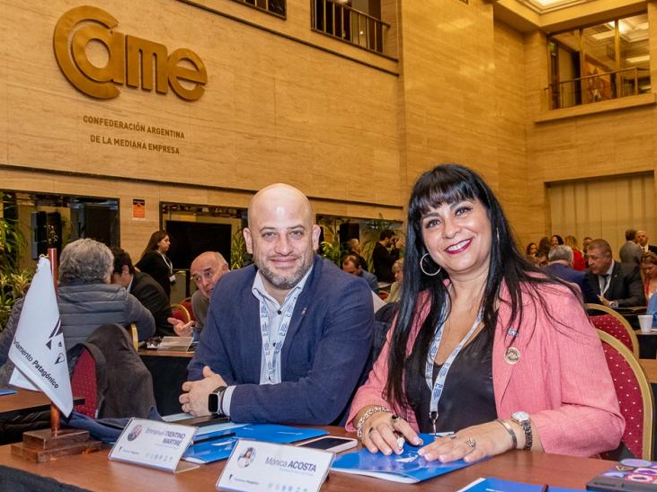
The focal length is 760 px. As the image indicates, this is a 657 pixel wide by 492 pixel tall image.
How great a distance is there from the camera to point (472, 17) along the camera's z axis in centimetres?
1512

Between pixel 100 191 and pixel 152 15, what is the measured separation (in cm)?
243

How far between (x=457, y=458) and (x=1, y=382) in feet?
8.76

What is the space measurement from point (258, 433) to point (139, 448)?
347mm

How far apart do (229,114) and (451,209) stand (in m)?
8.72

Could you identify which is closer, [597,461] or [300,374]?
[597,461]

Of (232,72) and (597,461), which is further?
(232,72)

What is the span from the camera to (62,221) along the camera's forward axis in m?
8.65

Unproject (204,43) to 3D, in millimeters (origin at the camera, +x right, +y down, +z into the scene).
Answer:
(-1681, -2747, 10235)

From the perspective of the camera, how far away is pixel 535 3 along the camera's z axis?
16.3 metres

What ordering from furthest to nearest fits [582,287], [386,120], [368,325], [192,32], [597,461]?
[386,120] → [192,32] → [582,287] → [368,325] → [597,461]

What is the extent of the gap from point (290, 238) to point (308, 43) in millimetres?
9779

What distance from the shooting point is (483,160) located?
1544 cm

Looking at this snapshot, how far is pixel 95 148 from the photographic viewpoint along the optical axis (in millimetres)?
8907

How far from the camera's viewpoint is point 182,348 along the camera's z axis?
496cm

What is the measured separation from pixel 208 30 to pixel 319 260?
8.35 m

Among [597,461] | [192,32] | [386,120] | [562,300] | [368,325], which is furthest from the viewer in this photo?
[386,120]

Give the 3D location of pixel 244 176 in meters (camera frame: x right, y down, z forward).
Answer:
(-1.20, -0.99, 10.73)

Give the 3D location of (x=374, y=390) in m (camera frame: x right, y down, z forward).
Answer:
(0.13, 0.42, 2.20)

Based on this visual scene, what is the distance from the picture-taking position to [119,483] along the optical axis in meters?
1.44

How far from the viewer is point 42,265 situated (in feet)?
5.72

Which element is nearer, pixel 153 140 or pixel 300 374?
pixel 300 374

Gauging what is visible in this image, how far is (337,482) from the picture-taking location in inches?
55.4
